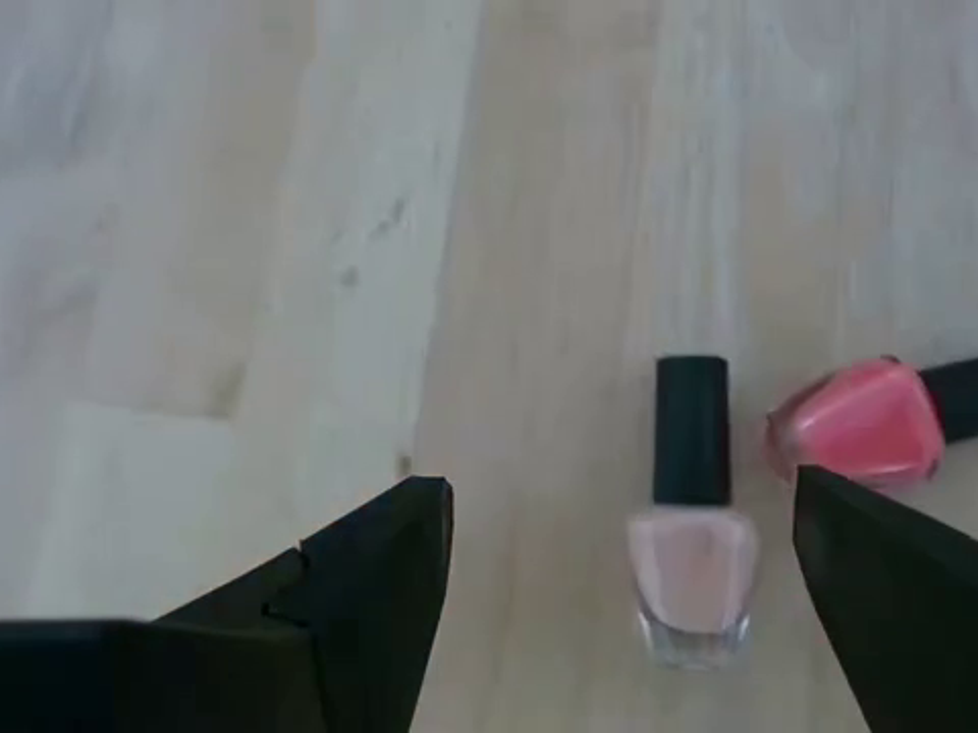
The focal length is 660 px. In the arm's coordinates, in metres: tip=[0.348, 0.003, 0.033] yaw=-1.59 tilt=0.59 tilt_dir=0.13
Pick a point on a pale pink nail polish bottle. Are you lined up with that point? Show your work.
Pale pink nail polish bottle: at (691, 550)
Going straight down, the gripper lands at: (623, 498)
Gap right in the image ≈ 0.013 m
Gap up in the image ≈ -0.011 m
Image right, in the arm's axes = (cos(yaw), sin(yaw)) = (cos(-1.59), sin(-1.59)) = (-0.019, -1.000)
Image up, in the arm's axes = (-sin(yaw), cos(yaw)) = (1.000, -0.019)
Move = gap right × image right + gap up × image up = 0.013 × (-0.019, -1.000) + (-0.011) × (1.000, -0.019) = (-0.011, -0.013) m
New position = tip + move = (0.348, 0.003) + (-0.011, -0.013) = (0.337, -0.010) m
Distance to move = √((-0.011)² + (-0.013)²) = 0.017 m
Lined up (within 0.02 m)? 0.017 < 0.02, so yes
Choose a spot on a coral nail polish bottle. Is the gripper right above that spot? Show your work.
Coral nail polish bottle: at (883, 416)
Going straight down, the gripper lands at: (623, 498)
Gap right in the image ≈ 0.051 m
Gap up in the image ≈ 0.015 m
Image right, in the arm's axes = (cos(yaw), sin(yaw)) = (cos(-1.59), sin(-1.59)) = (-0.019, -1.000)
Image up, in the arm's axes = (-sin(yaw), cos(yaw)) = (1.000, -0.019)
Move = gap right × image right + gap up × image up = 0.051 × (-0.019, -1.000) + 0.015 × (1.000, -0.019) = (0.014, -0.051) m
New position = tip + move = (0.348, 0.003) + (0.014, -0.051) = (0.362, -0.048) m
Distance to move = √(0.014² + (-0.051)²) = 0.053 m
Lined up (within 0.02 m)? 0.053 ≥ 0.02, so no
